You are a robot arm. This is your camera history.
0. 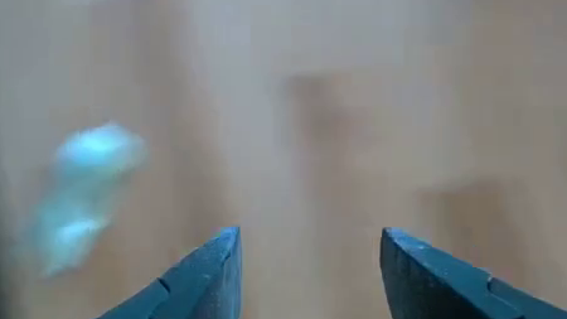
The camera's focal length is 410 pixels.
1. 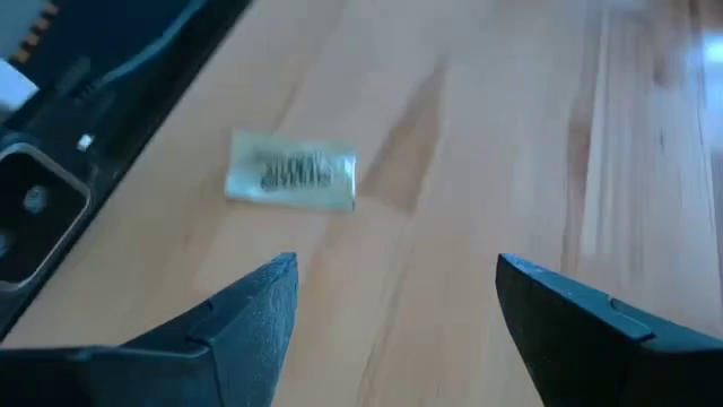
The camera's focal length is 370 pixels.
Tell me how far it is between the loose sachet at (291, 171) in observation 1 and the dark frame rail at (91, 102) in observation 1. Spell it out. Ten centimetres
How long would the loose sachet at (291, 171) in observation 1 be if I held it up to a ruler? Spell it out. Six centimetres
